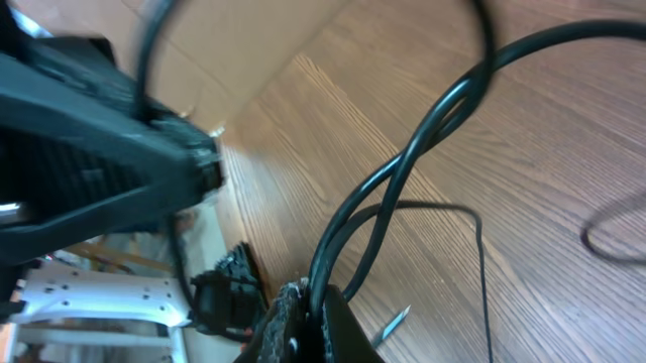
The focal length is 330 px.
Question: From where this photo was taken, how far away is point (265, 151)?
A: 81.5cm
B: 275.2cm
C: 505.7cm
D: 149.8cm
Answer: A

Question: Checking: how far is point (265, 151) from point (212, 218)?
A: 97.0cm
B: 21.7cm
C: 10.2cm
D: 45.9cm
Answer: B

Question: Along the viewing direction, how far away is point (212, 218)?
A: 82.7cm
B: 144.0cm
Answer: A

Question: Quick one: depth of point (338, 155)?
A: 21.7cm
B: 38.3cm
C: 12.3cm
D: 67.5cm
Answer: D

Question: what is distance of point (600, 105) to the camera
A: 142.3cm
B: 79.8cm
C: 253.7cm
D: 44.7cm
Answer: D

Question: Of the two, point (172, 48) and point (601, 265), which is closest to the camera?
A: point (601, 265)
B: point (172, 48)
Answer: A

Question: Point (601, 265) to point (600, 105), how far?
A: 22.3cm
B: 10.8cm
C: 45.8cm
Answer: A

